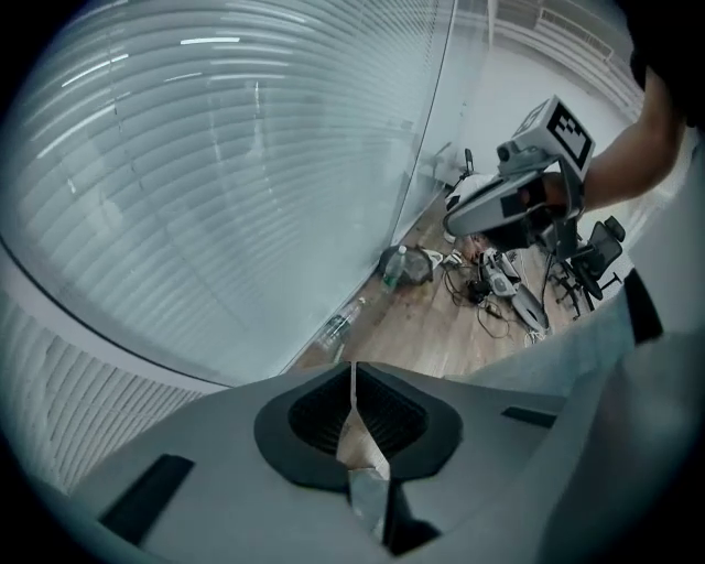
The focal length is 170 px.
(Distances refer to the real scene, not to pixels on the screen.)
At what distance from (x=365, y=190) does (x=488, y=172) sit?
312.9 cm

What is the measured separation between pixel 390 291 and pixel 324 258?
0.590 meters

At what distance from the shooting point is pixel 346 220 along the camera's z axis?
51.1 centimetres

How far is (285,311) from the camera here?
0.488 m

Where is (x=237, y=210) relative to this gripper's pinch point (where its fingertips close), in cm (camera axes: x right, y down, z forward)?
(-18.3, -16.1, 10.1)

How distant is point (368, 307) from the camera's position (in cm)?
93.3

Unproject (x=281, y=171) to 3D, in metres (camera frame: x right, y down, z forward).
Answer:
(-0.119, -0.185, 0.235)

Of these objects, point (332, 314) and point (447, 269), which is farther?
point (447, 269)

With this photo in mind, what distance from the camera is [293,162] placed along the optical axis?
24.2 cm

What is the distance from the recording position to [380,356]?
2.546 ft

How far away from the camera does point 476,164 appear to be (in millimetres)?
2054

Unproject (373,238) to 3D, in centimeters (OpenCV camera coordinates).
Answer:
(10.7, -22.2, 82.2)

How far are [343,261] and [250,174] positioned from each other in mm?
486

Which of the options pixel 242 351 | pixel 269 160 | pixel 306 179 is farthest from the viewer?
pixel 242 351

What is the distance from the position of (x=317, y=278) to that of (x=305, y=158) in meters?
0.368

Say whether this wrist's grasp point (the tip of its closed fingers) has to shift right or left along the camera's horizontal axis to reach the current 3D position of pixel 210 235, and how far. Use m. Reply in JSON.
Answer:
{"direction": "left", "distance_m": 0.214}

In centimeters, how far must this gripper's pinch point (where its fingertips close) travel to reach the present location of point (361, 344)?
74.1

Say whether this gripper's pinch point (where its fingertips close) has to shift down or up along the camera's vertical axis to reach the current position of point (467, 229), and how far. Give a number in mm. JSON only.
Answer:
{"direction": "up", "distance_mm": 104}

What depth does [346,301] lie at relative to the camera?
91.2 cm

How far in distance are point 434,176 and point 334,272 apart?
1.502m

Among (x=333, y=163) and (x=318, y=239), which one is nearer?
(x=333, y=163)

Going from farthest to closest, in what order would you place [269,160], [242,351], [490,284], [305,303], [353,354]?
[490,284]
[353,354]
[305,303]
[242,351]
[269,160]

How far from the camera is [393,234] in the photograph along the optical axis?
108.1cm

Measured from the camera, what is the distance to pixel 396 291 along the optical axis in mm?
1019

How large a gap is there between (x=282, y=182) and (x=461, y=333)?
1138mm

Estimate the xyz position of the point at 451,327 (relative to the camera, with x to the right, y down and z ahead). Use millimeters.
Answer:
(602, 280, 916)

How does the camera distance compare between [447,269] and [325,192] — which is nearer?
[325,192]
